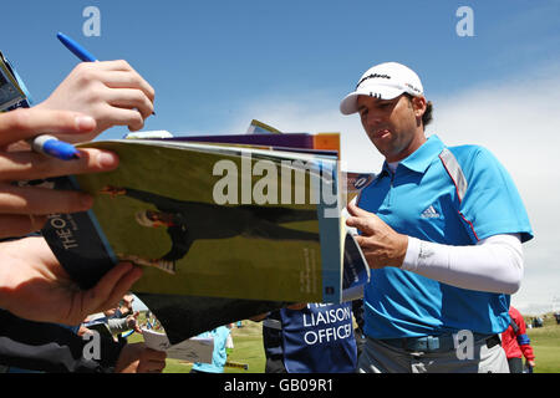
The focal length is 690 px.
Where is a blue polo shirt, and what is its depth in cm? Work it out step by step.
Position in the image: (447, 225)
Opposite edges: (417, 335), (464, 146)
Size in pixels = √((464 − 417)² + (335 − 146)²) = 195 px
Real size ≈ 42.4 cm
Depth = focal length × real size / size in pixels = 690 × 42.4 / 195 = 150.0 cm
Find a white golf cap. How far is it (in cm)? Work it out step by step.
Position in the image: (383, 85)
Opposite edges: (340, 103), (417, 75)
Size in pixels = √((417 − 340)² + (103 − 75)²) = 82 px
Real size ≈ 19.5 cm
Depth = focal length × real size / size in pixels = 690 × 19.5 / 82 = 164.1 cm
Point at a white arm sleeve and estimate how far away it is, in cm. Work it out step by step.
Position in the image: (469, 263)
Opposite edges: (405, 259), (522, 266)
Size in pixels = √((522 − 405)² + (266 − 259)²) = 117 px
Real size ≈ 22.9 cm
Depth = focal length × real size / size in pixels = 690 × 22.9 / 117 = 135.1 cm
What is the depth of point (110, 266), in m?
1.083
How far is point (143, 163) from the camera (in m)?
0.954
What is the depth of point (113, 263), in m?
1.078
